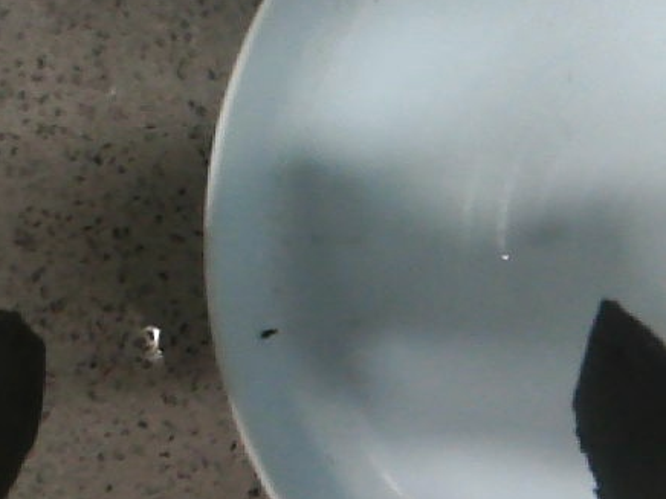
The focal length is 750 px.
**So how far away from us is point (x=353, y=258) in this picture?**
approx. 5.9 in

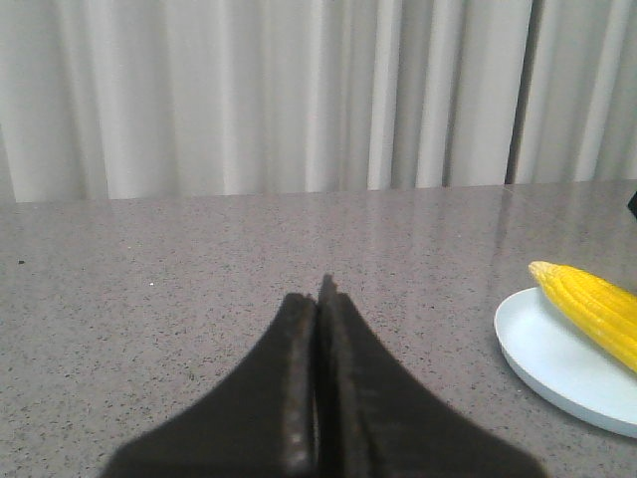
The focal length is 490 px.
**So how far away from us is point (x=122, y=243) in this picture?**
approx. 23.6 in

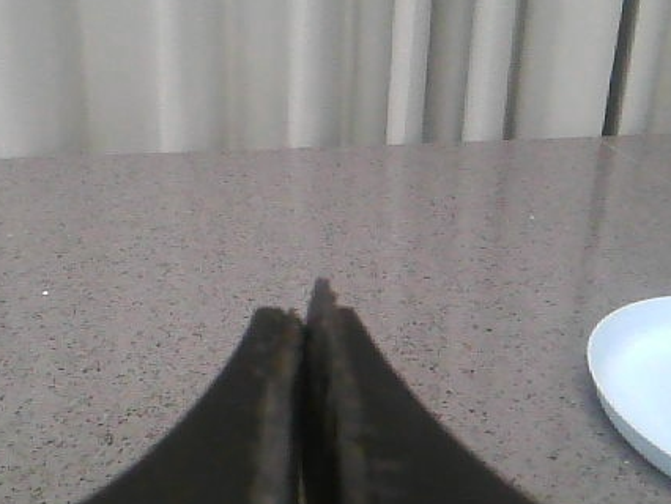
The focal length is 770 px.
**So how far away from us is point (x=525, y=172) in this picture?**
approx. 28.5 in

